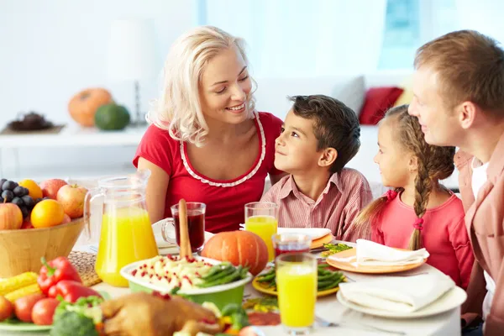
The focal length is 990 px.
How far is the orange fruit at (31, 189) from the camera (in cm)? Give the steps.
Edges: (23, 179), (42, 198)
Real span ≈ 6.6 cm
Span in pixels = √((42 - 23)² + (198 - 179)²) = 27 px
Depth = focal length × real span / span in pixels = 990 × 6.6 / 27 = 242.0 cm
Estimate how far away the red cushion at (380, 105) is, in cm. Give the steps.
Edges: (388, 86), (362, 124)
Real span ≈ 29.6 cm
Span in pixels = √((388 - 362)² + (124 - 86)²) = 46 px
Depth = focal length × real span / span in pixels = 990 × 29.6 / 46 = 637.0 cm
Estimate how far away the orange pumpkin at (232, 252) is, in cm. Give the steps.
Edges: (208, 240), (267, 262)
Real span ≈ 14.1 cm
Span in pixels = √((267 - 208)² + (262 - 240)²) = 63 px
Depth = focal length × real span / span in pixels = 990 × 14.1 / 63 = 221.6 cm
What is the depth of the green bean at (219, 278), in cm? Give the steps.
Edges: (197, 285), (240, 277)
Real span ≈ 9.0 cm
Span in pixels = √((240 - 197)² + (285 - 277)²) = 44 px
Depth = focal length × real span / span in pixels = 990 × 9.0 / 44 = 202.5 cm
